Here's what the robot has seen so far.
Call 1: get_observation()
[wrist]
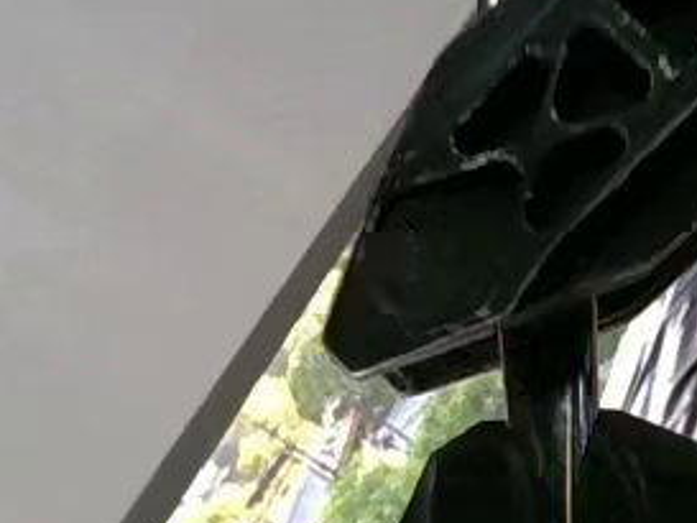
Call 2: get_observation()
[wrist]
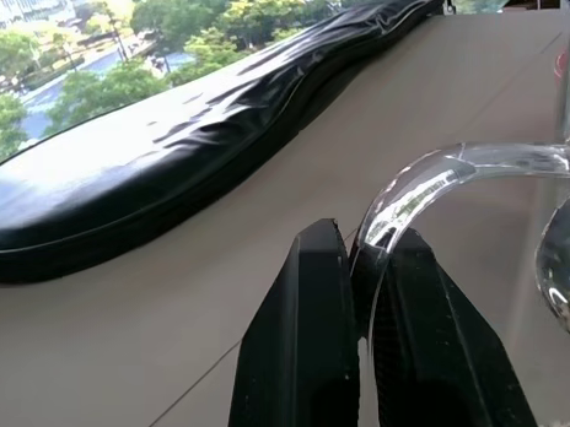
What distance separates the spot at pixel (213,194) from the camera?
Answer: approximately 36.1 cm
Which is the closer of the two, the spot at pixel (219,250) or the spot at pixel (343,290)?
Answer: the spot at pixel (343,290)
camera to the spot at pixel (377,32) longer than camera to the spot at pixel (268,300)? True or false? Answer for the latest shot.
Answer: true
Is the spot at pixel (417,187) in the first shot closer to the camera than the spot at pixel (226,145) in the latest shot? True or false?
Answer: true
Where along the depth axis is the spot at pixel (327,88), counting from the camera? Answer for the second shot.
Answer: approximately 49.0 cm
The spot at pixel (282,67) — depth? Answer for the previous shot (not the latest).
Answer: approximately 83.4 cm
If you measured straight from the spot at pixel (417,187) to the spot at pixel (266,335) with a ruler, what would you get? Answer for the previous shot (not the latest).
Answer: approximately 68.2 cm
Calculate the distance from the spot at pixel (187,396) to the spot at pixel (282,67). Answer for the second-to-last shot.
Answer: approximately 28.0 cm
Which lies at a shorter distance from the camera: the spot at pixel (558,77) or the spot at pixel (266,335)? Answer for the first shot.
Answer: the spot at pixel (558,77)
